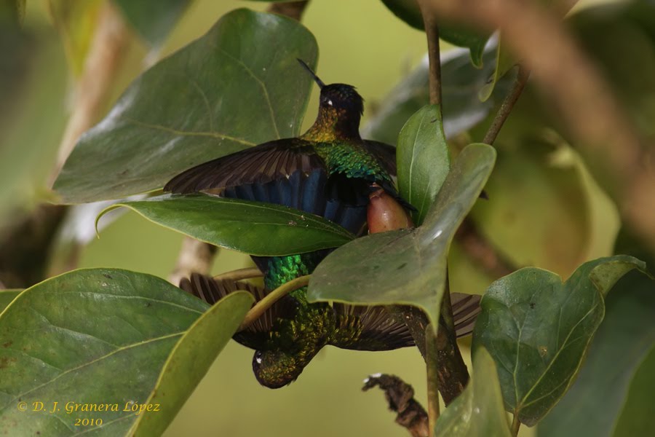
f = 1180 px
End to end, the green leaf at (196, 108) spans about 4 inches.
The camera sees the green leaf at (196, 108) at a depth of 17 inches.
